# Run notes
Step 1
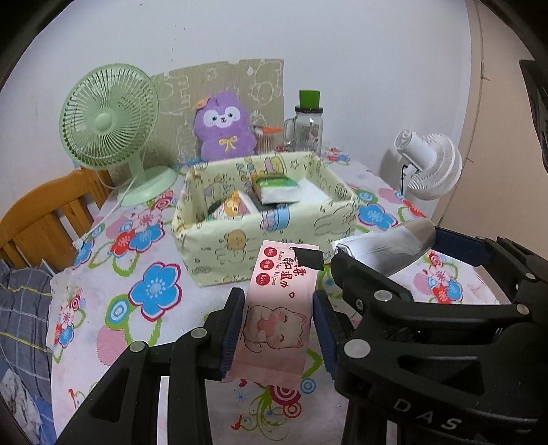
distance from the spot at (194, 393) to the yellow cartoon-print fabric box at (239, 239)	16cm
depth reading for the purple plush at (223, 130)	43cm
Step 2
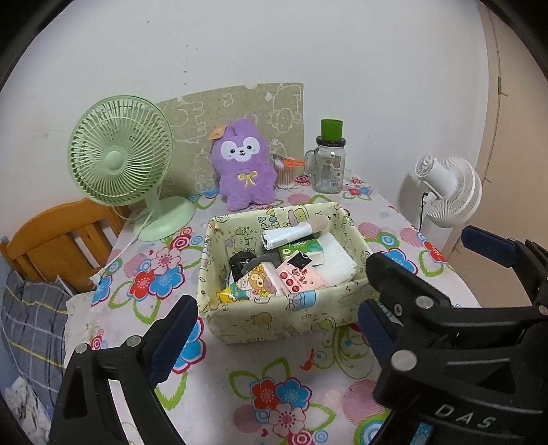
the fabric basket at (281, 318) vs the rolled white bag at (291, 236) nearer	the fabric basket
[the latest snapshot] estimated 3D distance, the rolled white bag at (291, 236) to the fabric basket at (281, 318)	11cm
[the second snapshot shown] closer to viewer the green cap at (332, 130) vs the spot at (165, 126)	the spot at (165, 126)
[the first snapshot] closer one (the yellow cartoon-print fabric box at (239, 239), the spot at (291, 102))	the yellow cartoon-print fabric box at (239, 239)
